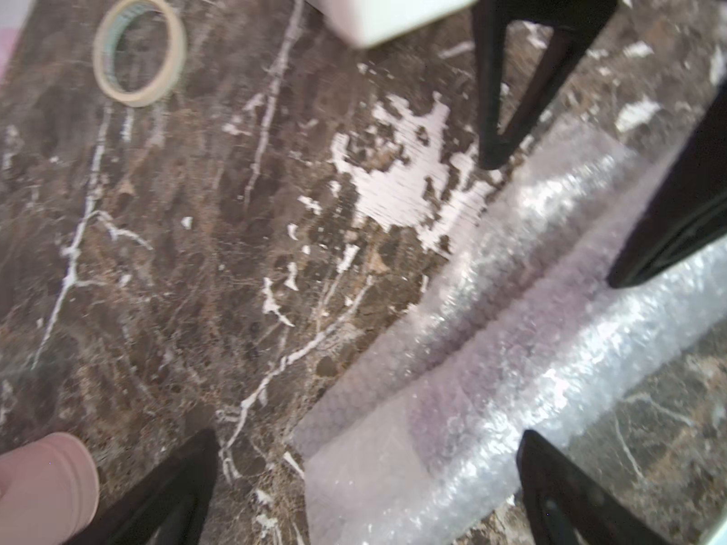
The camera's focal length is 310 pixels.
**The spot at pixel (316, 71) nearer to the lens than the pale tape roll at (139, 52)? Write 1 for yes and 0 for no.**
1

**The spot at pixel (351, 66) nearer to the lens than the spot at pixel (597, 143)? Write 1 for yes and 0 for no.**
0

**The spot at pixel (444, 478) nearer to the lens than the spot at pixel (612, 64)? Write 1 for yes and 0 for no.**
1

